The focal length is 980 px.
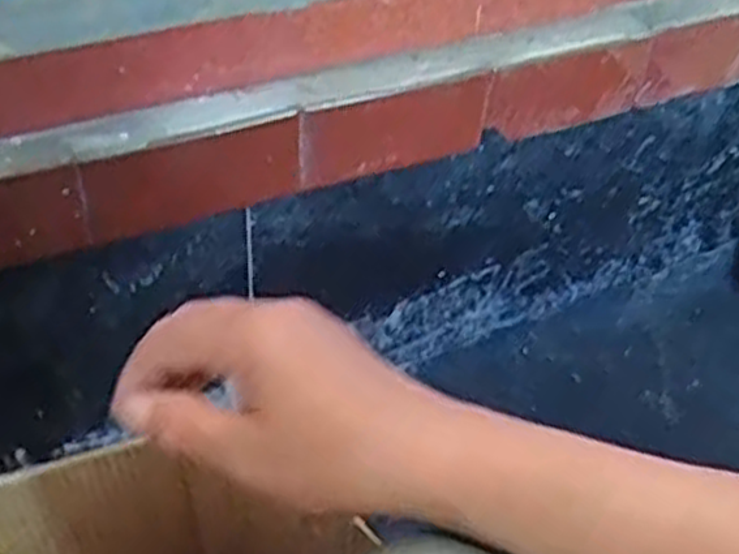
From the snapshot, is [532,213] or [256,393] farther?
[532,213]

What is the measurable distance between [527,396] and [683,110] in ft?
1.100

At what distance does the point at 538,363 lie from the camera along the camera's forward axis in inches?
39.69

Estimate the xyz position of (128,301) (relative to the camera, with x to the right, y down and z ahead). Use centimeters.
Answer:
(-18.1, 1.8, 74.6)

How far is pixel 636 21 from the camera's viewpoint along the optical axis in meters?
0.727

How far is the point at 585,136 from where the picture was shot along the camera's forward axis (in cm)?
81.5

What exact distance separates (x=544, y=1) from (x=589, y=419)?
0.463 meters

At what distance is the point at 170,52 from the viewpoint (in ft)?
1.992

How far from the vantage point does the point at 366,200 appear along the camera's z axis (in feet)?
2.517

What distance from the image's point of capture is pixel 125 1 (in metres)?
0.601

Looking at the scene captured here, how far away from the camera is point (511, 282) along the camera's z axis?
37.67 inches

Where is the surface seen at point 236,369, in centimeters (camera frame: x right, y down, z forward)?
(-4.6, 3.2, 34.1)

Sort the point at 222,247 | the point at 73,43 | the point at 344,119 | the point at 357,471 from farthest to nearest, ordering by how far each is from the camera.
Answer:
the point at 222,247 → the point at 344,119 → the point at 73,43 → the point at 357,471

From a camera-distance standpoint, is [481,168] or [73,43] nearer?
[73,43]

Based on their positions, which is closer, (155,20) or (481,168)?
(155,20)

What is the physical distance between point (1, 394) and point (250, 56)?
335 millimetres

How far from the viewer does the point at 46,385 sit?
0.773 metres

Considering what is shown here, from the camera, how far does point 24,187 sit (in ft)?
1.965

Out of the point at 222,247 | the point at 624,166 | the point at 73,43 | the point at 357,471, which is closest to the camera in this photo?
the point at 357,471

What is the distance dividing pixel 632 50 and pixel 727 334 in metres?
0.470

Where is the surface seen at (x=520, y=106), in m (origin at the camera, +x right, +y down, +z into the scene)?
(0.113, -0.128, 0.724)

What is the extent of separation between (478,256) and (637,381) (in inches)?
8.96
